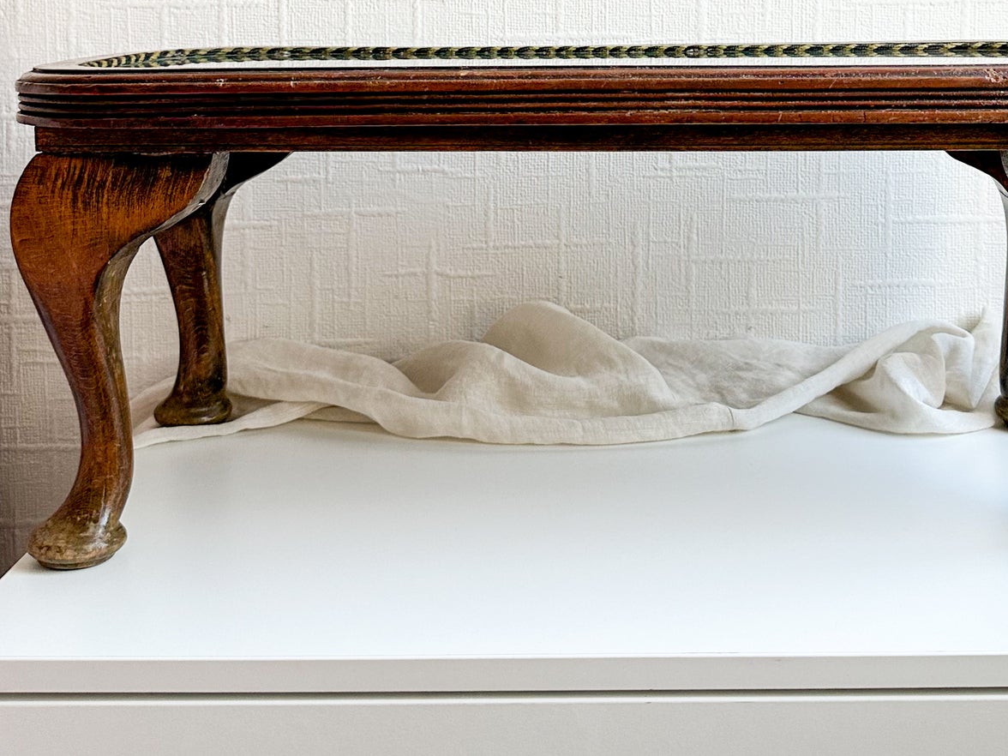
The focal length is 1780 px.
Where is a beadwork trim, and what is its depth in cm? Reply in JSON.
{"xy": [628, 49], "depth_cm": 87.2}
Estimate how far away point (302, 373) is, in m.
0.911
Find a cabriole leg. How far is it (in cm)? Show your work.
Pixel: (82, 314)
Edge pixels: (75, 567), (105, 158)
Size in the image = sqrt((105 - 75)^2 + (567 - 158)^2) = 410 px
Physical size ≈ 16.4 cm
Distance from the camera = focal length * physical size / size in the image = 1780 * 16.4 / 410 = 71.2 cm
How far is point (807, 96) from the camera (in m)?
0.685
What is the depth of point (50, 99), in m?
0.694
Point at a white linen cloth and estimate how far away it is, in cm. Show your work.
Pixel: (609, 381)
Edge pixels: (138, 399), (993, 375)
Size in the image = sqrt((993 - 138)^2 + (399 - 375)^2) = 855 px
Physical size ≈ 43.7 cm
Distance from the camera = focal length * physical size / size in the image = 1780 * 43.7 / 855 = 91.0 cm
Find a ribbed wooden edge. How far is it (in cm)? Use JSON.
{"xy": [615, 93], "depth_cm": 68.5}
